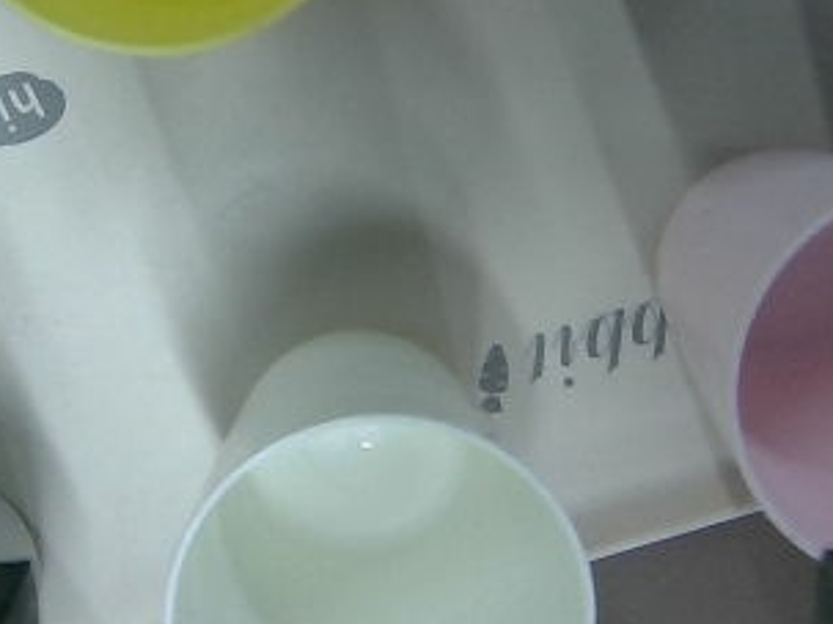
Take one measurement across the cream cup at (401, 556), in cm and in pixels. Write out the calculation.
True span ~ 7.5 cm
Edges: (177, 556), (586, 556)
Span in pixels = 586 - 177 = 409 px
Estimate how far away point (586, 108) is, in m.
0.297
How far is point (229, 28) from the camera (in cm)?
21.1
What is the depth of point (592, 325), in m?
0.305
